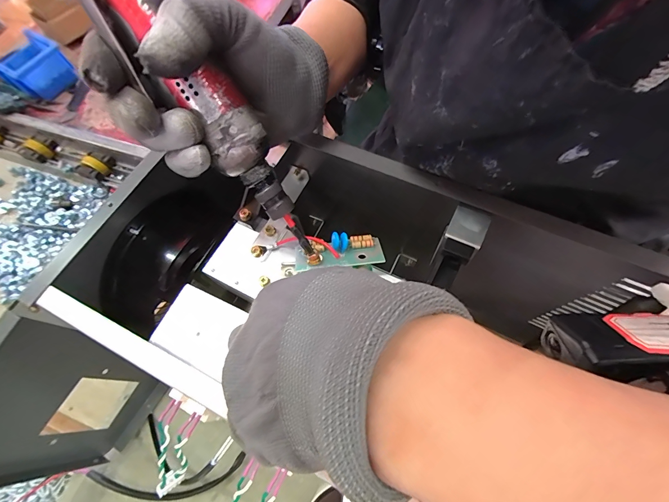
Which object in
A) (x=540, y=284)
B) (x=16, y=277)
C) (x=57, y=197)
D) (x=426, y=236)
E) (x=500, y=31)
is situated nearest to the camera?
(x=500, y=31)

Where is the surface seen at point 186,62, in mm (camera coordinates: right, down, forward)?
(-71, -90, 156)

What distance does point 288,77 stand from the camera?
20.0cm

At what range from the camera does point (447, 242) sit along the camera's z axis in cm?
23.0

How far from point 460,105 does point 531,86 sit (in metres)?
0.036

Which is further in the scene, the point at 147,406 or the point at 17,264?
the point at 17,264

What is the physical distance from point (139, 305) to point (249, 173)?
0.647ft

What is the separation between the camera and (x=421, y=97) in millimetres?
173

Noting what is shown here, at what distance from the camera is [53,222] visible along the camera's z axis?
626mm

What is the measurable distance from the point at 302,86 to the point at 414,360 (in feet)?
0.617

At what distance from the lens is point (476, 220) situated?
232 millimetres

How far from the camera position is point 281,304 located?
0.439 feet

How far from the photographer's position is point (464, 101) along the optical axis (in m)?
0.144

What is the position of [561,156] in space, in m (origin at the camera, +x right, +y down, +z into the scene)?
(0.113, -0.047, 0.161)

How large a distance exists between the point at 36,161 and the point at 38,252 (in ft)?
0.681

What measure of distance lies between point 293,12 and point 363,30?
81.0 cm

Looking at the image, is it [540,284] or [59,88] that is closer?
[540,284]

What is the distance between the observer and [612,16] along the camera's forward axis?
0.136 metres

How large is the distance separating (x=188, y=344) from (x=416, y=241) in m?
0.264

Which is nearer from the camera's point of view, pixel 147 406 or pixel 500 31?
pixel 500 31

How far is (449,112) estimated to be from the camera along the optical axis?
15.7 cm

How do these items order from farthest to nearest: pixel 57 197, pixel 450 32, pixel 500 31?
pixel 57 197, pixel 450 32, pixel 500 31

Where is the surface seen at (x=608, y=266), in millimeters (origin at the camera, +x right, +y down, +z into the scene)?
(210, 12, 249)
